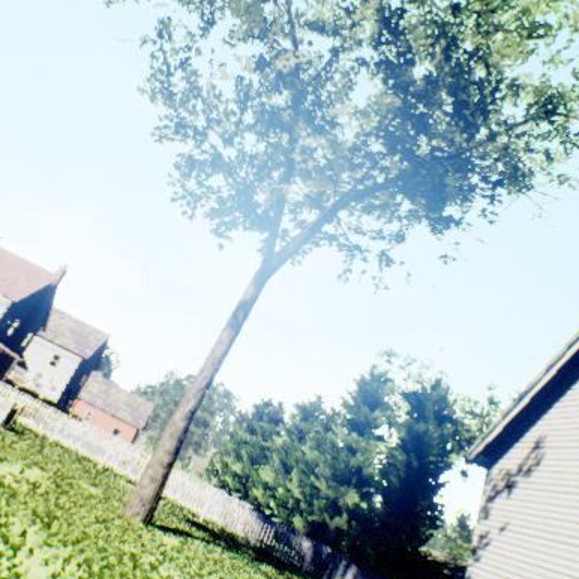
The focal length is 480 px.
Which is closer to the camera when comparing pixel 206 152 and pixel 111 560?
pixel 111 560

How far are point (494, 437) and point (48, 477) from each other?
1328 cm

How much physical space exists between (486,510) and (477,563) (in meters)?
1.46

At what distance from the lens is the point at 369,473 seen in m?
34.3

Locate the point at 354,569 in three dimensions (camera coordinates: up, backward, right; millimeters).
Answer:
(-10521, -20116, 2296)

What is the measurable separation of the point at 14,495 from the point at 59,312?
56746mm

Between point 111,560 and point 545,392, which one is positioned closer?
point 111,560

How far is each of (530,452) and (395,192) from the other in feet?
30.9

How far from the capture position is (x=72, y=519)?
30.4 feet

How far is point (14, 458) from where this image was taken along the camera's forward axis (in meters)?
12.6

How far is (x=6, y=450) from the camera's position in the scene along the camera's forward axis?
13122 millimetres

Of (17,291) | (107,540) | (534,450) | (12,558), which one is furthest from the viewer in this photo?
(17,291)

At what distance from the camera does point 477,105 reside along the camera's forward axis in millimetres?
16462

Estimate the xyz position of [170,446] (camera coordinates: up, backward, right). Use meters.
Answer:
(-4.48, -14.27, -3.57)

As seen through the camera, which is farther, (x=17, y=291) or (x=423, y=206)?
(x=17, y=291)

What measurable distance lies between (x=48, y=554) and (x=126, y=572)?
1.43 meters

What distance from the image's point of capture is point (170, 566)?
33.4ft

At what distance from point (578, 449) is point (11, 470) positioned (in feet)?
46.8

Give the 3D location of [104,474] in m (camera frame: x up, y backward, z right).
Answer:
(-7.67, -20.42, -7.92)

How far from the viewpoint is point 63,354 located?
2145 inches

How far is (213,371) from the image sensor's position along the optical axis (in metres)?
15.3

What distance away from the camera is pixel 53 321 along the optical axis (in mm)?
57585

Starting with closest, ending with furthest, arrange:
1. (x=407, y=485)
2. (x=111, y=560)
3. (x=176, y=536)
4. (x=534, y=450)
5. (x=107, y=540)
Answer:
(x=111, y=560) → (x=107, y=540) → (x=176, y=536) → (x=534, y=450) → (x=407, y=485)
